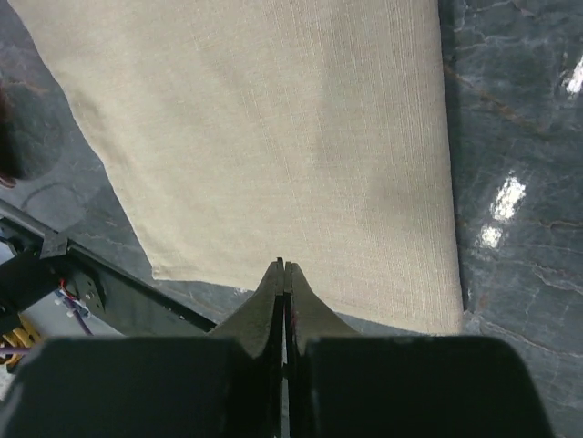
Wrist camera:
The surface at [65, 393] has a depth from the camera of 31 mm.
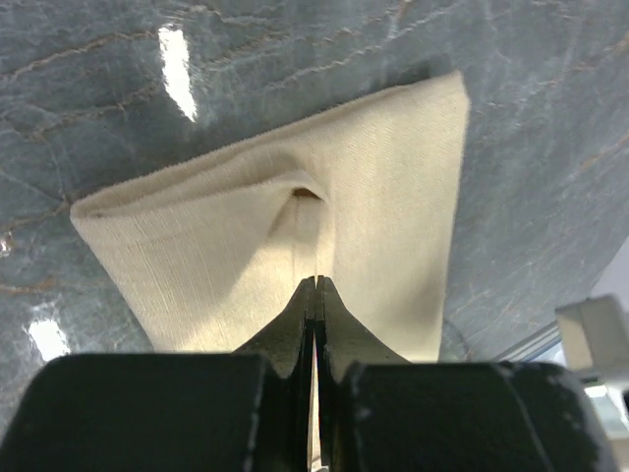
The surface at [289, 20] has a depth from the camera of 129 mm.
